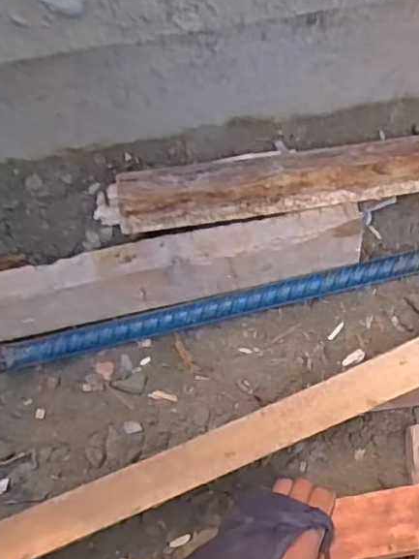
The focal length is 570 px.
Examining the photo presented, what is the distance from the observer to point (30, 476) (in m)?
0.58

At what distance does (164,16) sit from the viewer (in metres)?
0.40

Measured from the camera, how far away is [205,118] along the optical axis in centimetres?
59.3

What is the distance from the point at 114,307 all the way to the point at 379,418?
0.930 ft

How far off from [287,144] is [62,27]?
28.2 centimetres

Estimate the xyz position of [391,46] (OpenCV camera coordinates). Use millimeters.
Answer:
(157, -189, 524)

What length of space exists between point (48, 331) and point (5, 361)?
51mm

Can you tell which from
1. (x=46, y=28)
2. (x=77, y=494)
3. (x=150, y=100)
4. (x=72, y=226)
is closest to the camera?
(x=46, y=28)

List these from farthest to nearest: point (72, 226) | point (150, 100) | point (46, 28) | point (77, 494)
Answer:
point (72, 226)
point (150, 100)
point (77, 494)
point (46, 28)

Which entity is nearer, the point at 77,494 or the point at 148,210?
the point at 77,494

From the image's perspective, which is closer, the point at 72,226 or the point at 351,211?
the point at 351,211

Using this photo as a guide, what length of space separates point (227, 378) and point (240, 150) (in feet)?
0.76

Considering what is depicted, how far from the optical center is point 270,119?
2.018ft

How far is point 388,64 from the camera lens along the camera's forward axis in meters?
0.55

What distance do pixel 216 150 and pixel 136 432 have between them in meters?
0.30

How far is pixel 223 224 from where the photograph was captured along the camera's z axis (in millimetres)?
566

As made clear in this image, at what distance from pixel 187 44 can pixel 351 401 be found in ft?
1.02

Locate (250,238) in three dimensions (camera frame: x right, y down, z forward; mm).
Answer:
(40, -33, 555)

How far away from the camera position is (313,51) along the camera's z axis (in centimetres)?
52.3

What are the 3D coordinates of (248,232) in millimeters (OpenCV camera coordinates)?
(39, -38, 561)

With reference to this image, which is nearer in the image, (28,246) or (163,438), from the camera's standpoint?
(163,438)

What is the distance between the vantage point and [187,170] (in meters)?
0.59

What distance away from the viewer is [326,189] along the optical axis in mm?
555
